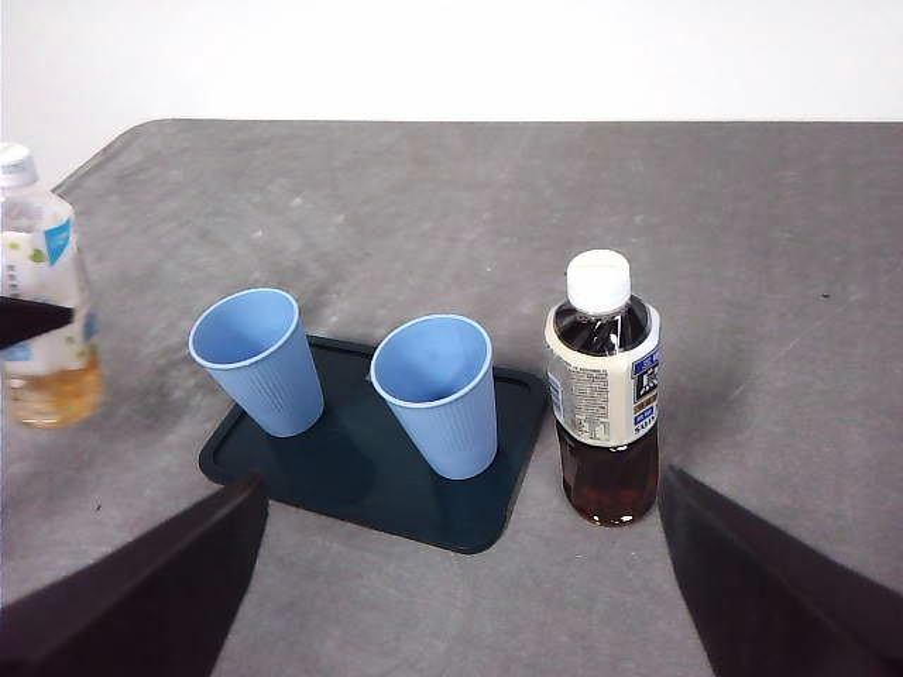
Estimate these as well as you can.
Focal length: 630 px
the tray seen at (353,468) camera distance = 49.4 centimetres
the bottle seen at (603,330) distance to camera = 31.8 centimetres
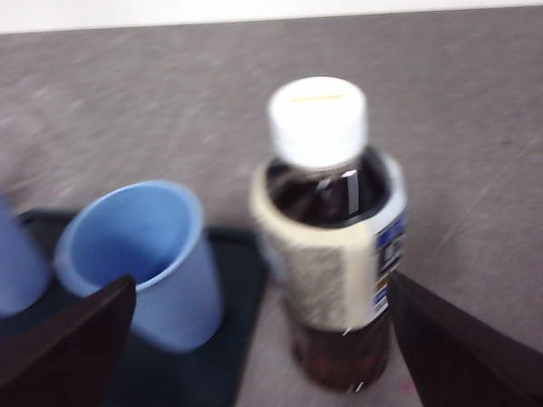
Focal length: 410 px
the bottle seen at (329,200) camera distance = 14.4 centimetres
